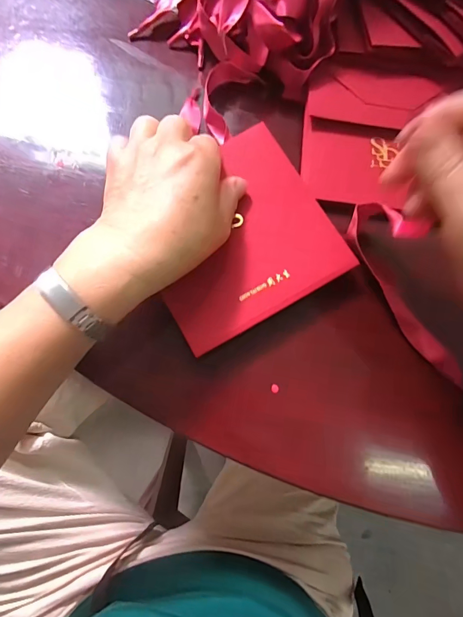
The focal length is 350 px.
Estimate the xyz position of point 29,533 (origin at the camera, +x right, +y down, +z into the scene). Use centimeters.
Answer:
(-19.4, 21.7, 33.6)

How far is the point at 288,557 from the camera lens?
41.6cm

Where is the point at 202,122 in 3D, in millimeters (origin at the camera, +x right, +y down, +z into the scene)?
(-24, -157, 294)

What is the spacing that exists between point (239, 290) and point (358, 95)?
0.20m

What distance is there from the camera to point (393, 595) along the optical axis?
1.09 meters

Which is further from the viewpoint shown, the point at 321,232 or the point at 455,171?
the point at 321,232

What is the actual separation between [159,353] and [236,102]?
0.835ft

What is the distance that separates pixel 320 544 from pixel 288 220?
0.39m

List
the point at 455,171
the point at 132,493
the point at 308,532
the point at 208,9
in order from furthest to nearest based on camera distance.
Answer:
the point at 132,493 → the point at 308,532 → the point at 208,9 → the point at 455,171

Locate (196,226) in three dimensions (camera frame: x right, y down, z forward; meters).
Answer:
(-0.021, -0.049, 0.208)

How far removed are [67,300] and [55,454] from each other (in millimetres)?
309

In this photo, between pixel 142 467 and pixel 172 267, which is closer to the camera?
pixel 172 267

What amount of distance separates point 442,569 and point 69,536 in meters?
1.16

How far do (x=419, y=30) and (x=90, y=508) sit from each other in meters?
0.56

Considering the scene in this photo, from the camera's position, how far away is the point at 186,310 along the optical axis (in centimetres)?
24.2

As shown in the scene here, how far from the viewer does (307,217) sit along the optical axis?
0.27 meters

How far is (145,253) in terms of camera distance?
192mm

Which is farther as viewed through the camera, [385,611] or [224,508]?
[385,611]

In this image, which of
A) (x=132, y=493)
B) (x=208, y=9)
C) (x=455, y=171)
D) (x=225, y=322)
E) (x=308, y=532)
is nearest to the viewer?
(x=455, y=171)

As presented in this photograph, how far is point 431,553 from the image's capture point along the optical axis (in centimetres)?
104.9

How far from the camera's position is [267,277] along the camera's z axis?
25.3cm

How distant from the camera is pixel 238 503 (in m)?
0.44

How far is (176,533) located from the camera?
0.42 m
